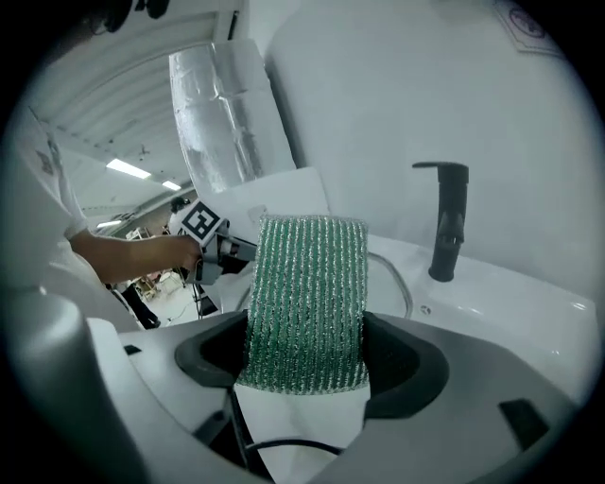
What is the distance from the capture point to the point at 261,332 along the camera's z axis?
7.1 centimetres

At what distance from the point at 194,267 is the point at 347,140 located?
487mm

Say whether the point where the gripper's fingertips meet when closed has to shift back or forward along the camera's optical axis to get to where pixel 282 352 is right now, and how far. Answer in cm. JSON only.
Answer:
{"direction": "back", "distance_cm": 3.8}

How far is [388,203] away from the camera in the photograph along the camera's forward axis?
1.052ft

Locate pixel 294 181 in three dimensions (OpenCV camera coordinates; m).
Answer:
(-0.031, -0.198, 0.450)

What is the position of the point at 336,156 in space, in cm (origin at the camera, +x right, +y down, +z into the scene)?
(10.1, -26.6, 40.1)

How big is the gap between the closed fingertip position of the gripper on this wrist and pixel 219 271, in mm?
229

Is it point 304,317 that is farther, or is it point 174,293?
point 174,293

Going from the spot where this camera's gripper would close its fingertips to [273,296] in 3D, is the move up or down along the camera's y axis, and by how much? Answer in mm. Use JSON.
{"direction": "up", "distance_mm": 22}

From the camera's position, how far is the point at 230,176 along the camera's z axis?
1.393ft

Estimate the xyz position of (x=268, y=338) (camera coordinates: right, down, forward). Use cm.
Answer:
(-2.0, 5.5, 7.0)

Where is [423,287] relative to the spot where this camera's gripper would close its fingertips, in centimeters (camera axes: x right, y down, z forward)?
(20.2, 2.3, 8.1)

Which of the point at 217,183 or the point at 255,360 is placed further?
the point at 217,183

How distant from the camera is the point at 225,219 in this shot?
0.290 meters

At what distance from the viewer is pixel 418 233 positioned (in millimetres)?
280

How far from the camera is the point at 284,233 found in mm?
92

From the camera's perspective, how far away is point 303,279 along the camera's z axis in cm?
8.0

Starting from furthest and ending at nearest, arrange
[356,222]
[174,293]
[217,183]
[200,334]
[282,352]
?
[174,293], [217,183], [356,222], [282,352], [200,334]

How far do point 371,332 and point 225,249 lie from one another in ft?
0.898

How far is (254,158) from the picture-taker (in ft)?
1.474

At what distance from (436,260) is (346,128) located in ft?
1.260

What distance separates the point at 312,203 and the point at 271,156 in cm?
23.4

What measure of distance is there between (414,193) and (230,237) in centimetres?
39.6

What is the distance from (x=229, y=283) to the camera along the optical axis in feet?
1.168

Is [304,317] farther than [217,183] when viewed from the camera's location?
No

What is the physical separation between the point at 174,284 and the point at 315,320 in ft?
10.747

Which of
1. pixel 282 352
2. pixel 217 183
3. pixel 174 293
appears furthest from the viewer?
pixel 174 293
